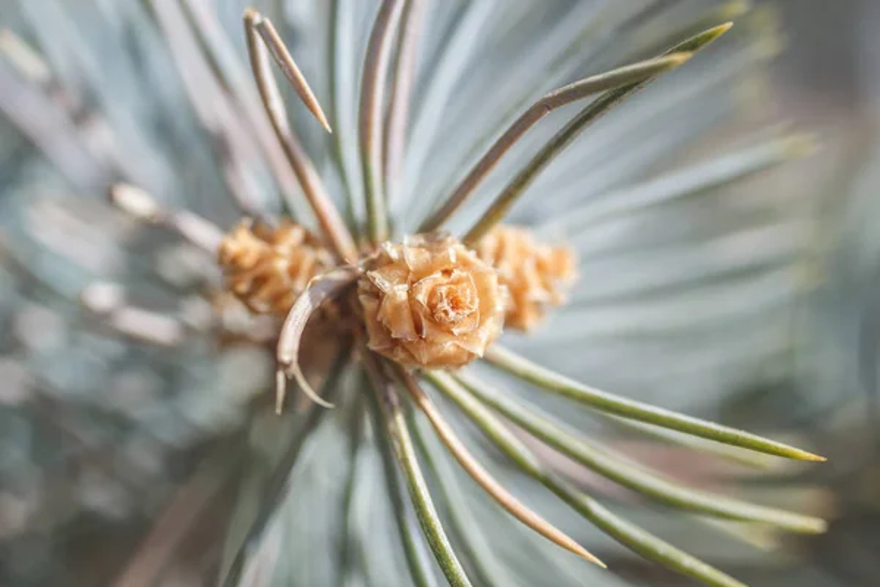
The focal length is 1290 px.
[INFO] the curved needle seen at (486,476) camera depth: 7.7 cm
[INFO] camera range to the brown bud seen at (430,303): 7.6 cm
